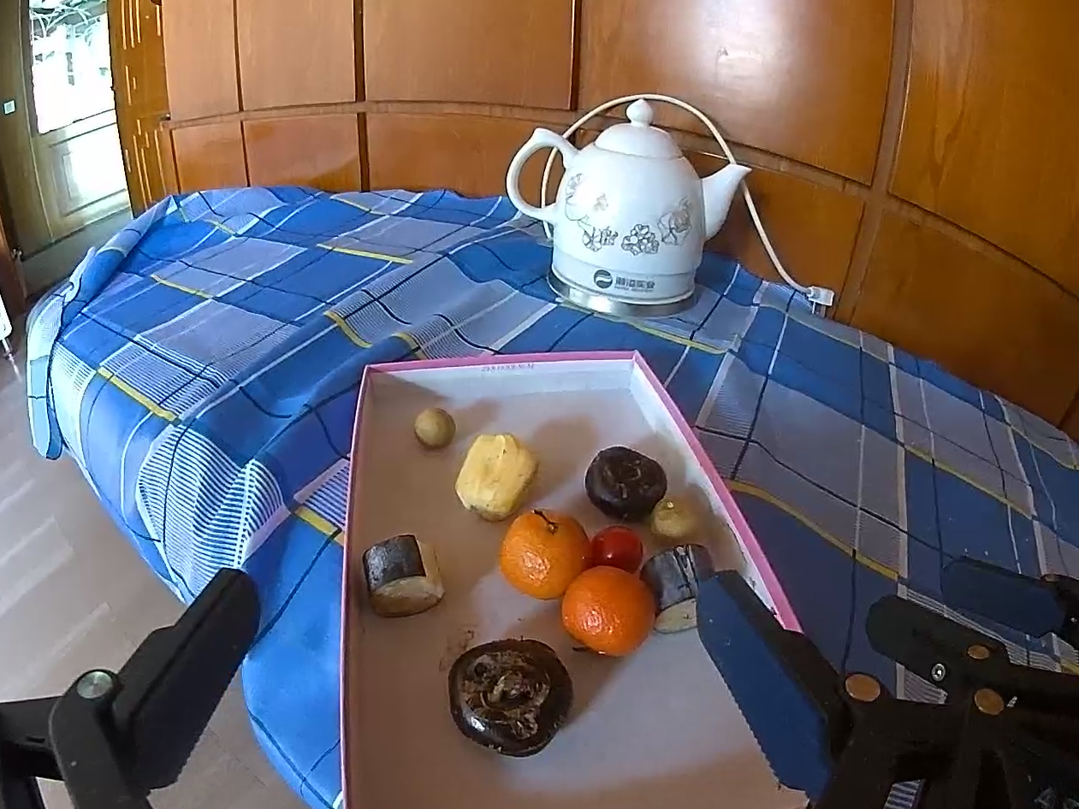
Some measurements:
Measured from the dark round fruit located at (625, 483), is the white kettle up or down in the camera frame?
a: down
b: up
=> b
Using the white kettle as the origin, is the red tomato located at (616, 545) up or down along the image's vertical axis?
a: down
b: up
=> a
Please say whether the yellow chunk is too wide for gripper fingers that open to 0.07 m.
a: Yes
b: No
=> b
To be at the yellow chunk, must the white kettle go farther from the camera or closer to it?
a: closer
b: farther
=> a
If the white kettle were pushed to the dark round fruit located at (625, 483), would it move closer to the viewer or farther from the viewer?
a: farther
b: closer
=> b
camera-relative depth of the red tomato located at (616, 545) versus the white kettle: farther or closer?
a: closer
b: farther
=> a
